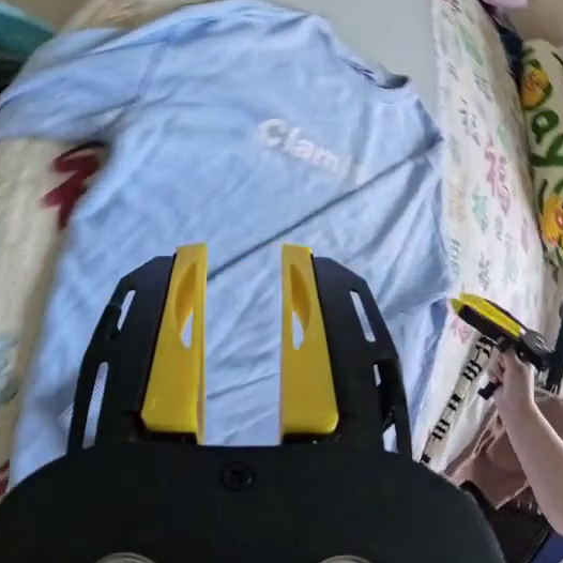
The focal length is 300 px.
Of point (349, 48) and point (284, 100), the camera is farther from point (349, 48).
Point (247, 137) has a depth from the camera of 34cm.
Seen from the camera, of point (217, 157) and point (499, 284) the further one is point (499, 284).
The scene depth at point (442, 177) is 59cm.
